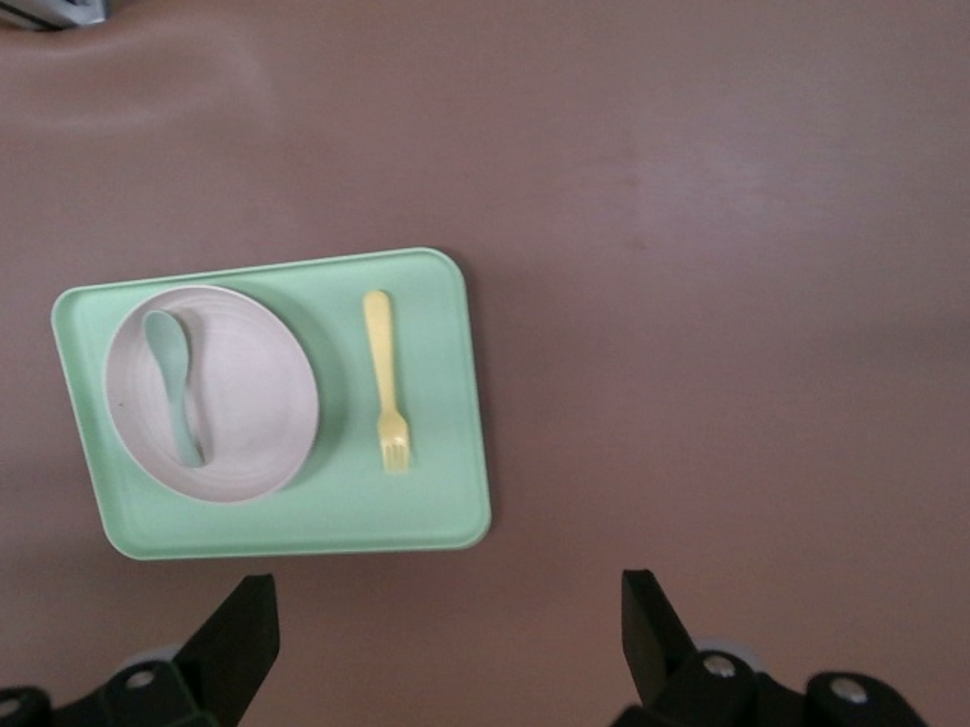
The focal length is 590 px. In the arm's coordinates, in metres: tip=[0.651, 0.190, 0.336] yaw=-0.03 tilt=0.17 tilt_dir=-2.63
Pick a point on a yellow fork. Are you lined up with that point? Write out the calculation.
Yellow fork: at (384, 377)
Where the gripper would land: (529, 357)
Error right in the image ≈ -0.123 m
Error up in the image ≈ -0.019 m
Image right, in the arm's axes = (cos(yaw), sin(yaw)) = (cos(-0.03), sin(-0.03)) = (1.000, -0.030)
Image up, in the arm's axes = (-sin(yaw), cos(yaw)) = (0.030, 1.000)
Move = error right * image right + error up * image up = -0.123 * (1.000, -0.030) + (-0.019) * (0.030, 1.000) = (-0.124, -0.015) m
New position = tip + move = (0.651, 0.190) + (-0.124, -0.015) = (0.527, 0.175) m
Length of the move = sqrt((-0.124)^2 + (-0.015)^2) = 0.125 m
Lined up (within 0.02 m)? 0.125 >= 0.02, so no
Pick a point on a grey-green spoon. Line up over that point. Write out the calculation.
Grey-green spoon: at (173, 386)
Where the gripper would land: (529, 357)
Error right in the image ≈ -0.314 m
Error up in the image ≈ -0.028 m
Image right, in the arm's axes = (cos(yaw), sin(yaw)) = (cos(-0.03), sin(-0.03)) = (1.000, -0.030)
Image up, in the arm's axes = (-sin(yaw), cos(yaw)) = (0.030, 1.000)
Move = error right * image right + error up * image up = -0.314 * (1.000, -0.030) + (-0.028) * (0.030, 1.000) = (-0.315, -0.019) m
New position = tip + move = (0.651, 0.190) + (-0.315, -0.019) = (0.336, 0.171) m
Length of the move = sqrt((-0.315)^2 + (-0.019)^2) = 0.316 m
Already lined up (within 0.02 m)? 0.316 >= 0.02, so no
